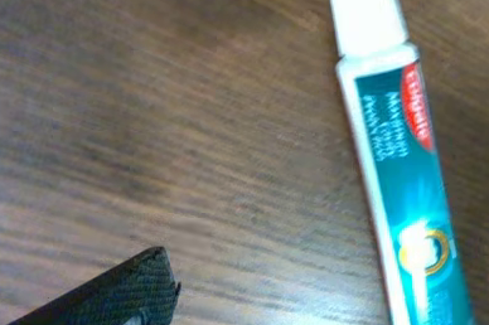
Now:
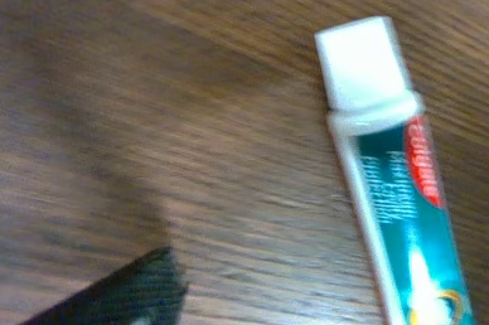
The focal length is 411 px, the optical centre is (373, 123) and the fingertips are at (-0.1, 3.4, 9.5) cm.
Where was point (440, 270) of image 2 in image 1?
[429, 210]
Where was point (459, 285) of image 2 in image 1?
[447, 227]
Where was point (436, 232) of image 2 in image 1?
[427, 173]
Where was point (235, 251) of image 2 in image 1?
[246, 183]
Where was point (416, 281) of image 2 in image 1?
[407, 219]
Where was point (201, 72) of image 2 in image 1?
[226, 17]
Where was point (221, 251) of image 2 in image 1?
[234, 183]
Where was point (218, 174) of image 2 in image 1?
[234, 112]
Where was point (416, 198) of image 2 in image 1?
[410, 140]
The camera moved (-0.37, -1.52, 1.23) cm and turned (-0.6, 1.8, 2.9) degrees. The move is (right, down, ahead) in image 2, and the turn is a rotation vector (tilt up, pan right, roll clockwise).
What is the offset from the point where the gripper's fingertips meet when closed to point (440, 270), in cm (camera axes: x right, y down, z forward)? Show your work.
Same point in image 1: (429, 210)
Lens distortion: small
Without the rotation = (429, 210) rotated by (0.6, -1.8, -2.9) degrees = (420, 203)
Parallax in y = 203 - 270 = -67 px
Pixels from centre = 203 - 123 = 80 px
Depth = (focal length × move down - pixels from centre × move ahead) / parallax = (411 × (-1.52) - 80 × 1.23) / (-67) = (-624.72 - 98.4) / (-67) = -723.12 / (-67) = 10.8 cm
Right of the camera = (x - centre x) × depth / focal length = (440 - 373) × 10.8 / 411 = 1.8 cm
Down from the camera = (y - centre y) × depth / focal length = (270 - 123) × 10.8 / 411 = 3.9 cm
Offset = (right, down, depth) - fingertips = (1.8, 3.9, 10.8) - (-0.1, 3.4, 9.5) = (1.9, 0.5, 1.3) cm
Between the fingers? maybe
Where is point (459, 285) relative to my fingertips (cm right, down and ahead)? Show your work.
Same point in image 1: (447, 227)
Lens distortion: small
Without the rotation = (447, 227) rotated by (0.6, -1.8, -2.9) degrees = (439, 218)
Parallax in y = 218 - 285 = -67 px
Pixels from centre = 218 - 123 = 95 px
Depth = (focal length × move down - pixels from centre × move ahead) / parallax = (411 × (-1.52) - 95 × 1.23) / (-67) = (-624.72 - 116.85) / (-67) = -741.57 / (-67) = 11.1 cm
Right of the camera = (x - centre x) × depth / focal length = (459 - 373) × 11.1 / 411 = 2.3 cm
Down from the camera = (y - centre y) × depth / focal length = (285 - 123) × 11.1 / 411 = 4.4 cm
Offset = (right, down, depth) - fingertips = (2.3, 4.4, 11.1) - (-0.1, 3.4, 9.5) = (2.4, 1.0, 1.6) cm
Between the fingers? maybe
